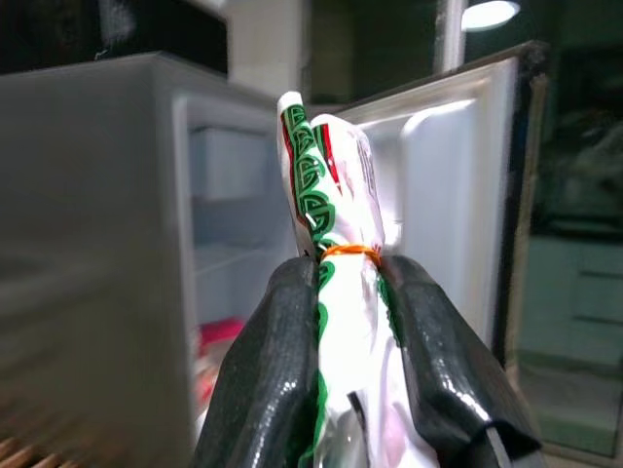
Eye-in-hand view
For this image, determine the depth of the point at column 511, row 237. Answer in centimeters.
37.5
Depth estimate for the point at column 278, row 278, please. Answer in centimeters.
8.1
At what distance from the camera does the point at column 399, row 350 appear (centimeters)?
6.7
